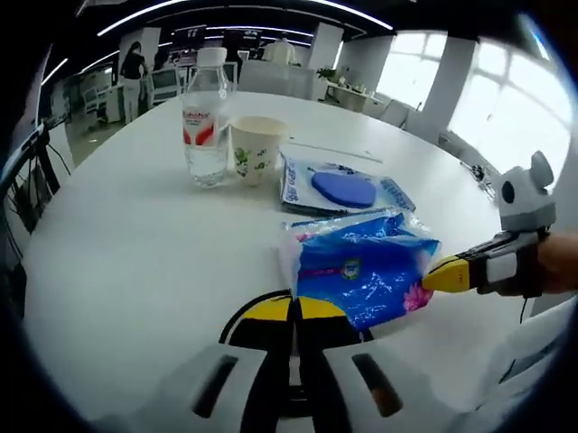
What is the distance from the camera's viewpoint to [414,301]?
0.139 metres

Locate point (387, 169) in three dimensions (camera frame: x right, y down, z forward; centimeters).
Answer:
(22.3, -10.9, 41.0)

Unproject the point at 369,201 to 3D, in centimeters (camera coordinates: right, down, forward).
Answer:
(11.1, -1.9, 26.8)

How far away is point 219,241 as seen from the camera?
185mm

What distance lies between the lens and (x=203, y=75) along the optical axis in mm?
143

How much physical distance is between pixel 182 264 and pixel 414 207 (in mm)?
322

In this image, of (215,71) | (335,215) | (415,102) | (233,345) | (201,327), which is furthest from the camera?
(415,102)

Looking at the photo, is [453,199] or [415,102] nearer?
[453,199]

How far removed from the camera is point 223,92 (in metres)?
0.165

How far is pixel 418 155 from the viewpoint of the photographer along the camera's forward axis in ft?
2.002

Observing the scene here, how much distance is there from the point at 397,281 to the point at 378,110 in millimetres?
3466

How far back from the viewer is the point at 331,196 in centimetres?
25.7

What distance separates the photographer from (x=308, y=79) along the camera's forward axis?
94.1 cm

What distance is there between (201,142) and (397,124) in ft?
6.108

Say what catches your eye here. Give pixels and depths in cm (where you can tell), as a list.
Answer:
- flat clear packet (339, 189)
- water bottle (207, 117)
- desk (135, 235): 15.9 cm
- paper cup (255, 151): 21.3 cm
- blue snack bag (361, 267): 13.1 cm

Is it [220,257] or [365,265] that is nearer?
[365,265]

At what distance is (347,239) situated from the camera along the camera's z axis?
130 mm

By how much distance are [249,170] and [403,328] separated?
259 millimetres
